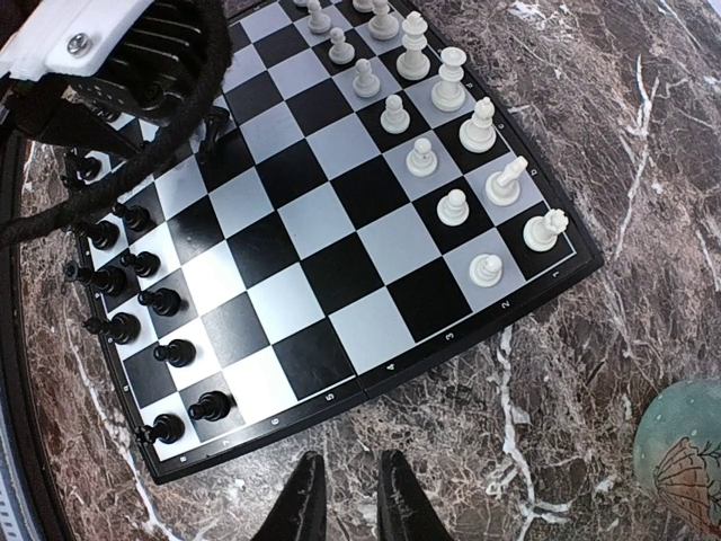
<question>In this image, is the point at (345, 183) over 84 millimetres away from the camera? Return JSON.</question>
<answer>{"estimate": true}</answer>
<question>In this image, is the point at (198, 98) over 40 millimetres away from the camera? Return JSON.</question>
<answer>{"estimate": true}</answer>
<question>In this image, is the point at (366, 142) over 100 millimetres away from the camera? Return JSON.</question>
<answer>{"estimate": true}</answer>
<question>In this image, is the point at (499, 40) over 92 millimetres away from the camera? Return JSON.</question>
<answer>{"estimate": true}</answer>
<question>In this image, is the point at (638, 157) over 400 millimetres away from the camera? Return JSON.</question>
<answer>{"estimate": false}</answer>
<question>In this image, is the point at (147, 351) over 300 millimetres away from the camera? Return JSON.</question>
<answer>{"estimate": false}</answer>
